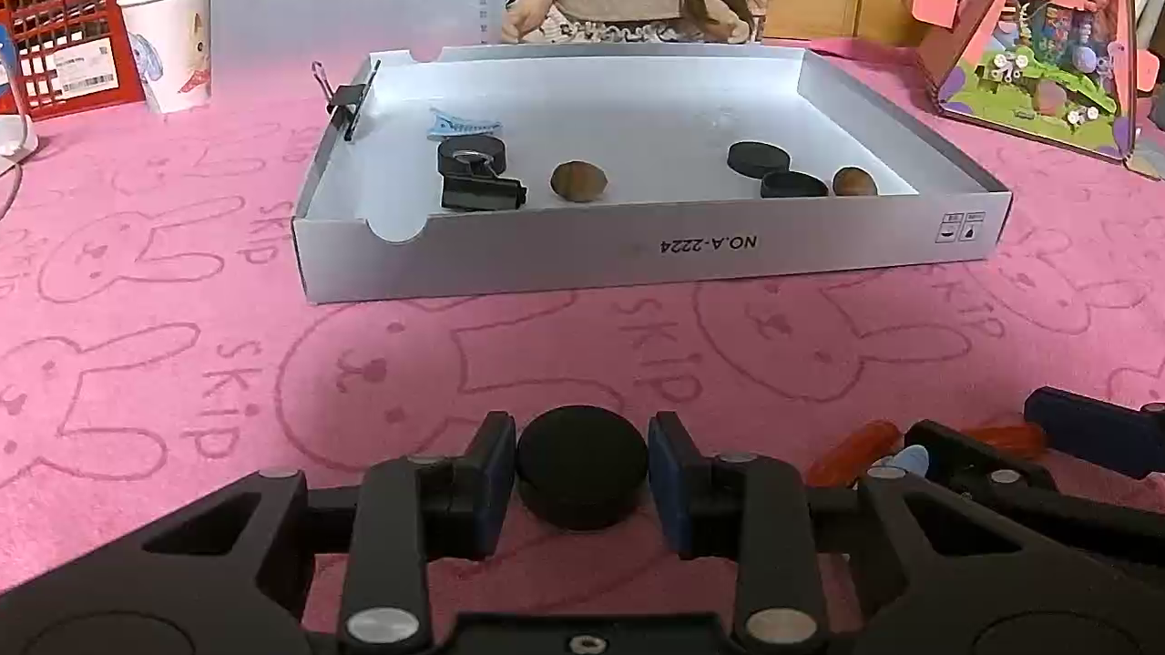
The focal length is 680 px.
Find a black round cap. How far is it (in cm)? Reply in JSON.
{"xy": [584, 465], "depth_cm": 16.0}
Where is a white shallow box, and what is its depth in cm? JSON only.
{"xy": [617, 255], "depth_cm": 24.5}
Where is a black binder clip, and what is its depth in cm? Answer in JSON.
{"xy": [479, 189], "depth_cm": 28.9}
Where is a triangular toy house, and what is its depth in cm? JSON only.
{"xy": [1044, 0], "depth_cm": 40.3}
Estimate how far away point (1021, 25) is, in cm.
41.8
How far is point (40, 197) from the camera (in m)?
0.31
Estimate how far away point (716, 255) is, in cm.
25.3
